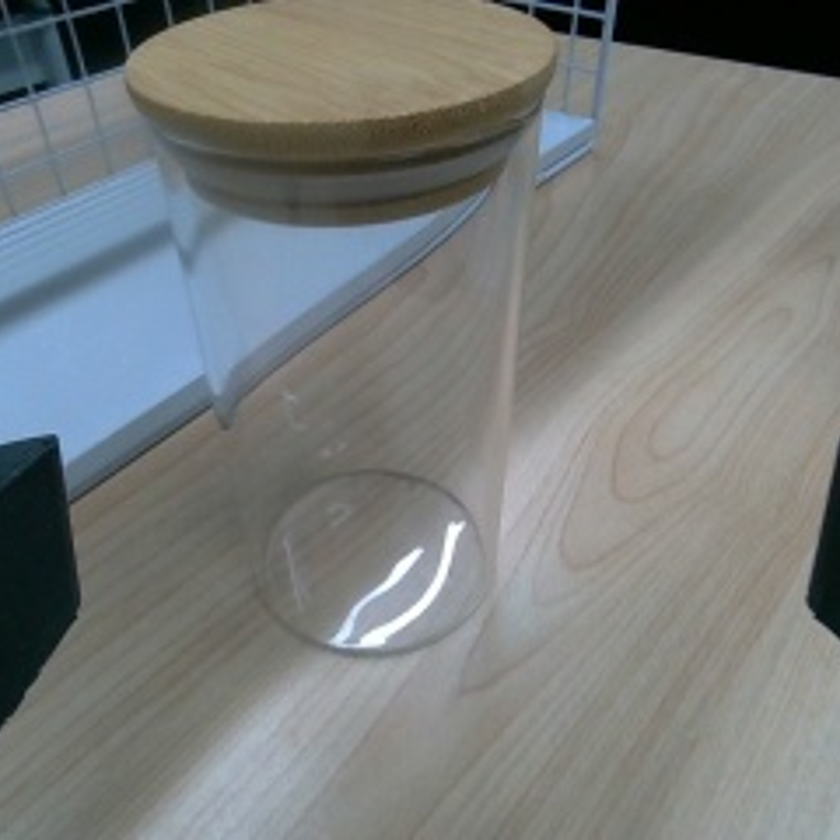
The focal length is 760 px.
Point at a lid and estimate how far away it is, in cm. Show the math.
Position in the image: (306, 96)
Edges: (134, 104), (540, 104)
Size in pixels = 540 - 134 = 406 px
Actual size ≈ 5.9 cm
Depth = focal length · actual size / size in pixels = 760 · 5.9 / 406 = 11.0 cm
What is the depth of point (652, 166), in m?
0.381
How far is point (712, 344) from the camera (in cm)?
26.7
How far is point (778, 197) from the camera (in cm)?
34.9
